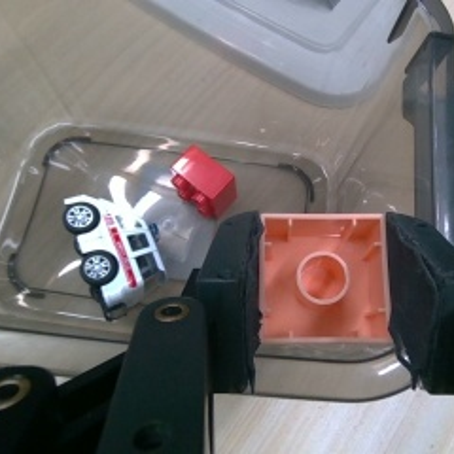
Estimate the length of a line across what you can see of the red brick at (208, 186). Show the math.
True size: about 3.9 cm
Edges: (176, 160), (229, 204)
Size in the image = sqrt((229 - 176)^2 + (204 - 160)^2) = 69 px
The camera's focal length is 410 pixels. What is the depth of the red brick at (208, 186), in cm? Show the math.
Depth = focal length * true size / size in the image = 410 * 3.9 / 69 = 23.2 cm
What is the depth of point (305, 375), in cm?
11.0
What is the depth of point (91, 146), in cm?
26.6
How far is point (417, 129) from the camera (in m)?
0.159
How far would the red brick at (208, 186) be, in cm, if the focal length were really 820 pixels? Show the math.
Depth = focal length * true size / size in the image = 820 * 3.9 / 69 = 46.3 cm
